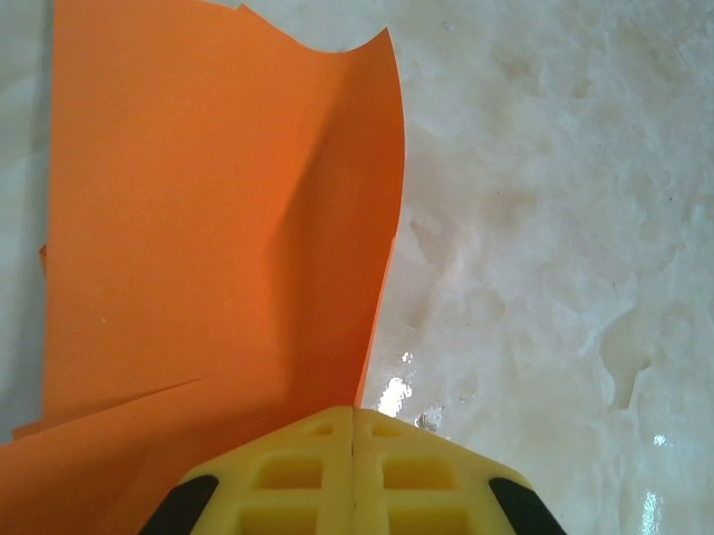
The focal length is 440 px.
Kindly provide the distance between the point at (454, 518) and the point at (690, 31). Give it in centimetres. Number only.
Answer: 37.0
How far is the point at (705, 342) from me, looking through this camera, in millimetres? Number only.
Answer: 206
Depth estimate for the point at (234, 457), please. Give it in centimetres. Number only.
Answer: 7.0
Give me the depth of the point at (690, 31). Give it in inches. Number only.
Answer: 11.5
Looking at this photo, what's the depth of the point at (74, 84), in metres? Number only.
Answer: 0.103
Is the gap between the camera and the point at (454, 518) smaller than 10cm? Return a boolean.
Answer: true
